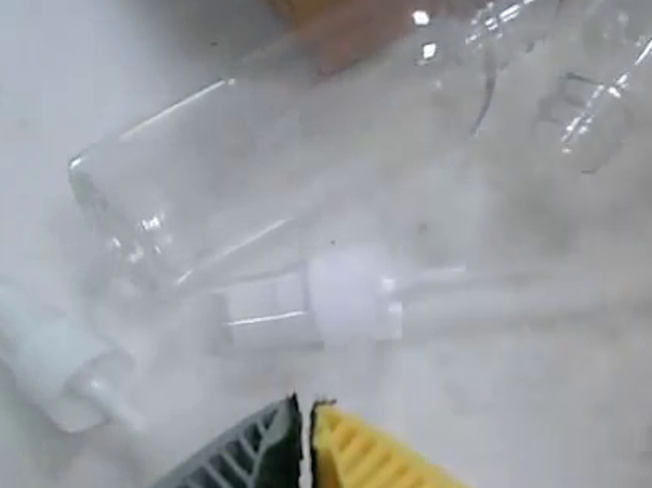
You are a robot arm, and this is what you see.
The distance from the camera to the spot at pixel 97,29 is 254mm.
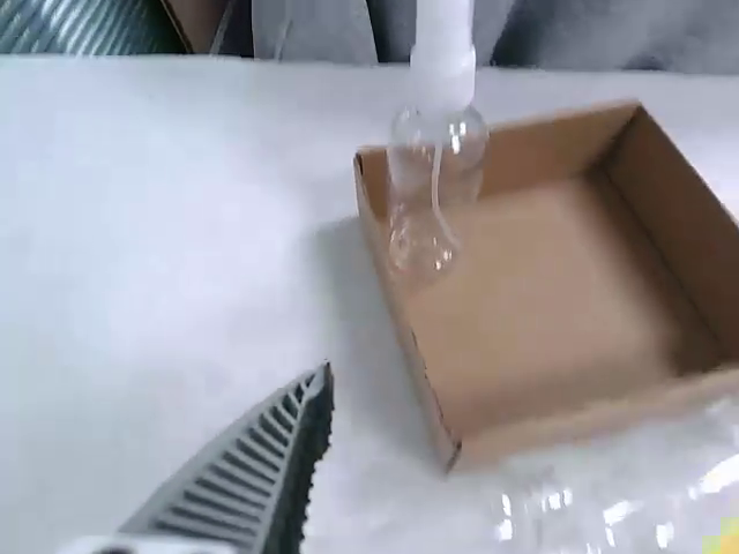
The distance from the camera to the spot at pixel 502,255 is 306mm.
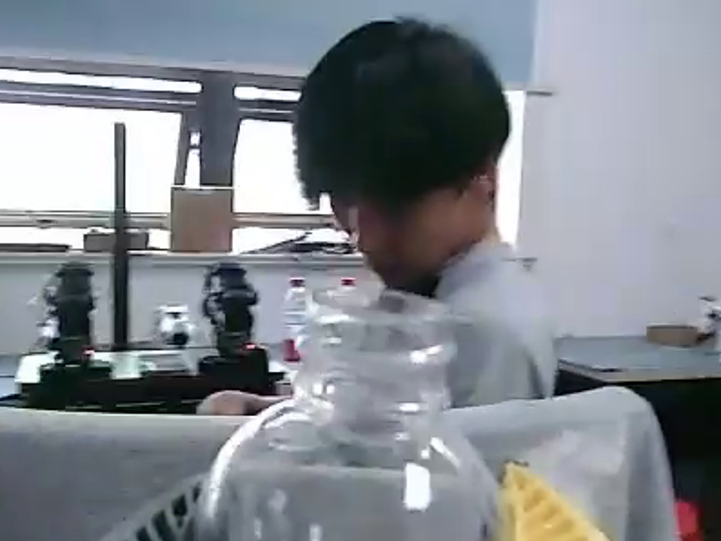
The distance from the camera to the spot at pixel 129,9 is 2413mm.
